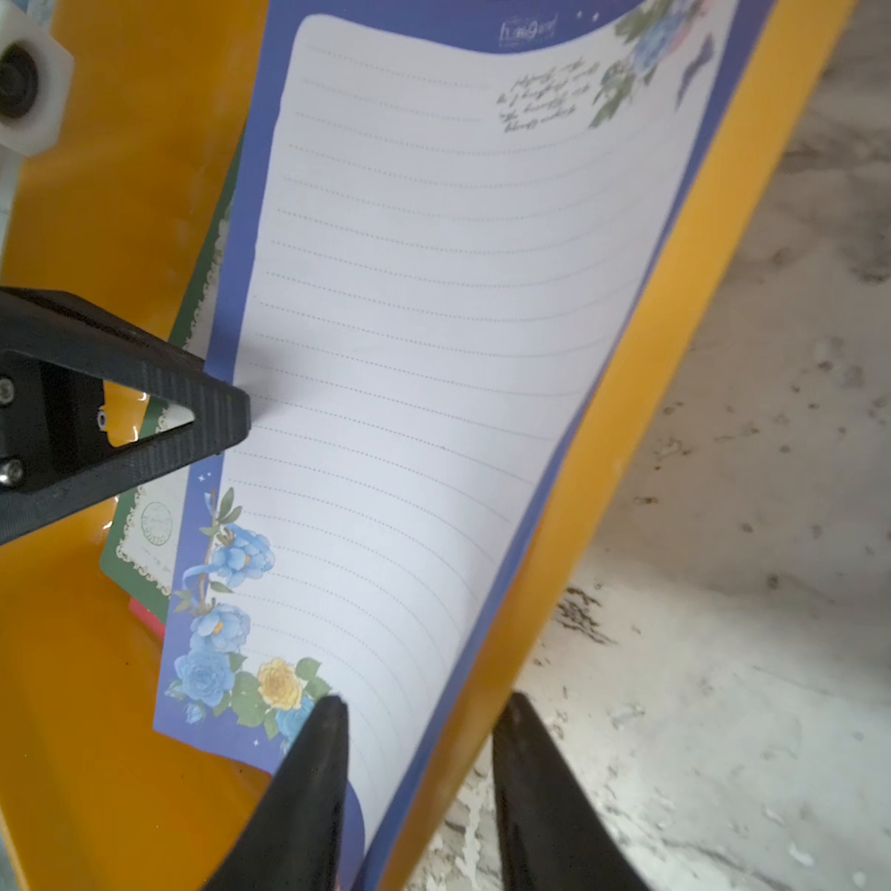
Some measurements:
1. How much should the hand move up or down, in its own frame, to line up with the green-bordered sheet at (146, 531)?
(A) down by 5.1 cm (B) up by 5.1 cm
(A) down by 5.1 cm
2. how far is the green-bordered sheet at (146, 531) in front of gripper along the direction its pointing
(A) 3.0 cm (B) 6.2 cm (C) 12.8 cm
(C) 12.8 cm
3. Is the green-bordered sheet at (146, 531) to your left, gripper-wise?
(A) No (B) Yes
(B) Yes
